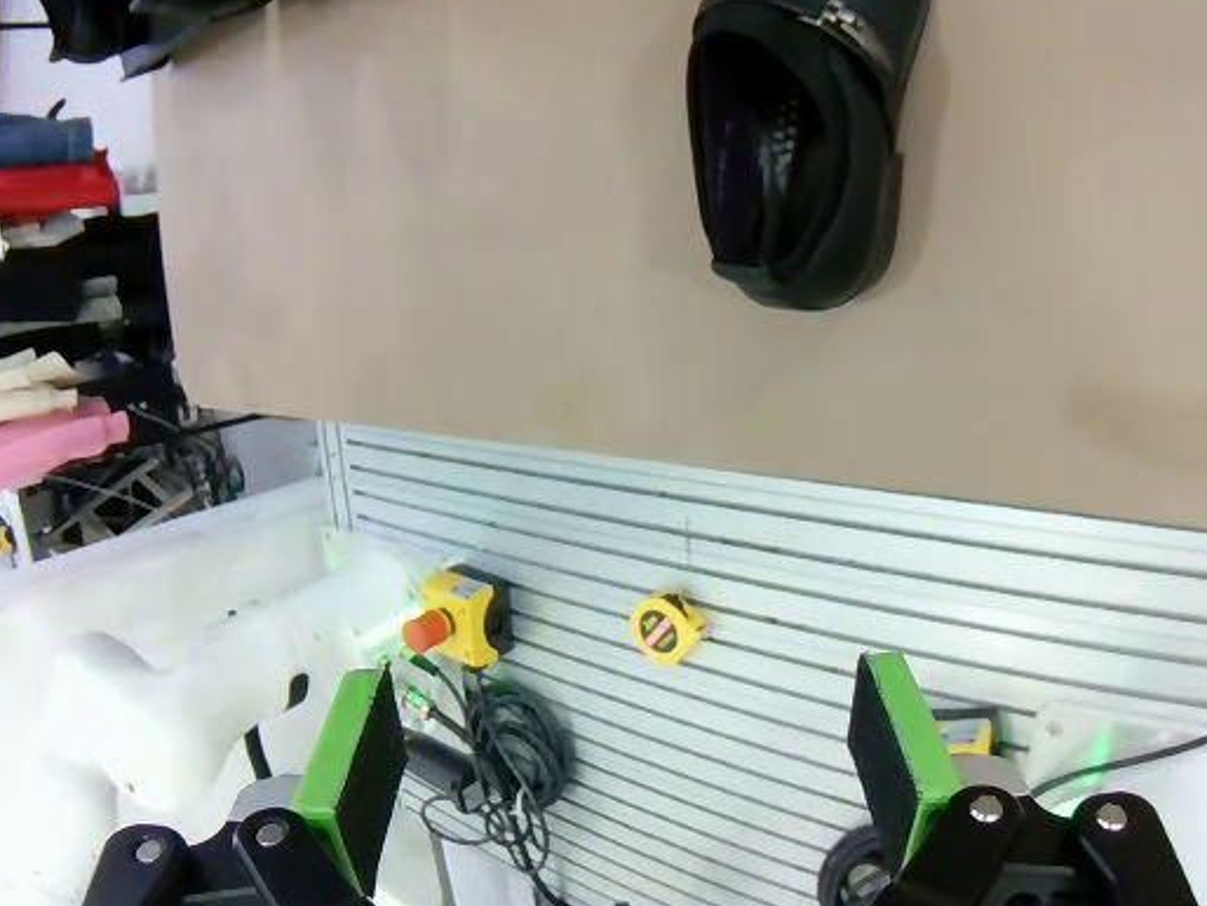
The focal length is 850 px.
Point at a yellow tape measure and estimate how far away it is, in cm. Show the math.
Position in the image: (668, 625)
Edges: (642, 602), (688, 648)
Size in pixels = sqrt((688 - 642)^2 + (648 - 602)^2) = 65 px
Physical size ≈ 5.5 cm
Distance from the camera = focal length * physical size / size in pixels = 850 * 5.5 / 65 = 71.9 cm
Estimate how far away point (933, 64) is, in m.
0.36
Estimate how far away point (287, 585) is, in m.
2.00
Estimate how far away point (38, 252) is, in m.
1.45
